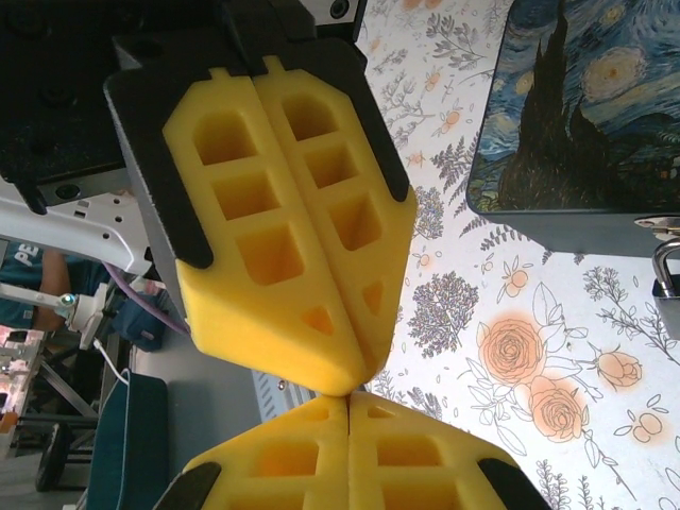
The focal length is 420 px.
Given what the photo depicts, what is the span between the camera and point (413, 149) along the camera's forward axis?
1.214 feet

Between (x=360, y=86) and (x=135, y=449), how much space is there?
619 millimetres

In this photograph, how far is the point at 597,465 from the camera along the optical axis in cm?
19.6

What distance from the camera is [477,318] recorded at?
0.888 feet

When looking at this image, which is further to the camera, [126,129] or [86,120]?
[86,120]

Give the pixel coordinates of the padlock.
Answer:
(667, 278)

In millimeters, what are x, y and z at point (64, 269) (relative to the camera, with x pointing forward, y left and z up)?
(1348, 915, -48)

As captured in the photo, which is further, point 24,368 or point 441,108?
point 24,368

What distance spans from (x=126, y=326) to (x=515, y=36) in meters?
0.775

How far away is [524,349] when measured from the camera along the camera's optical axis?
0.240 meters

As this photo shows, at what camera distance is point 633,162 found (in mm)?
151

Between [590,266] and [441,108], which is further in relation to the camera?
[441,108]

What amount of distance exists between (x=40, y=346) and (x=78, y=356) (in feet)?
0.982

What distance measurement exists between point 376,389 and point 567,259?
16.9 centimetres

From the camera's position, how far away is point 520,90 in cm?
20.1

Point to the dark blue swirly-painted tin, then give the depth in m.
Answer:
(579, 106), 0.174 m

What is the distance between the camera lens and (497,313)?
260 millimetres

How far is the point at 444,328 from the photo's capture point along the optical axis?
28.9 cm

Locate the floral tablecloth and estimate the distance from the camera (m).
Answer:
(531, 383), 0.231 m

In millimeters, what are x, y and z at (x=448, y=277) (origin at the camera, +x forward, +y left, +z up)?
(299, -76, -17)
